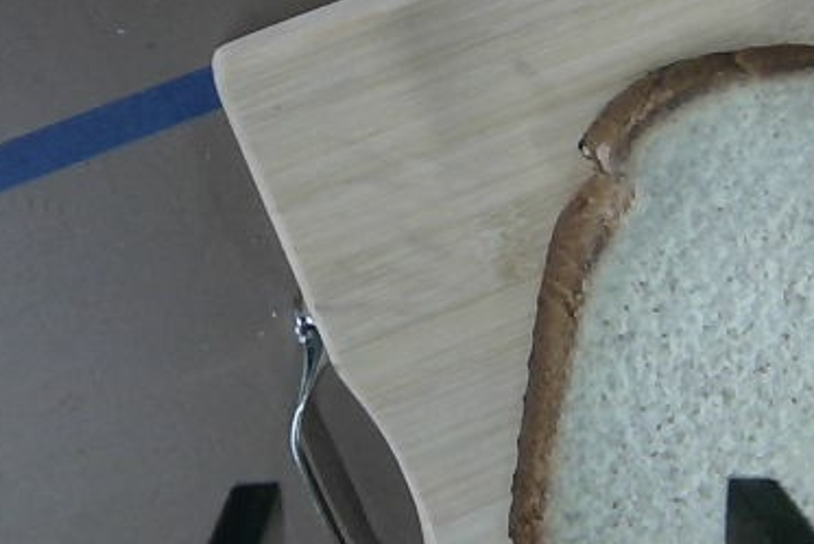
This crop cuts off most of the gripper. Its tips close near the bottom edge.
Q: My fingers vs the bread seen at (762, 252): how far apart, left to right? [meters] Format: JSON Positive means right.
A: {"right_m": 0.065}
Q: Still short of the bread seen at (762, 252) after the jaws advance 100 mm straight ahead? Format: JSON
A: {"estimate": false}
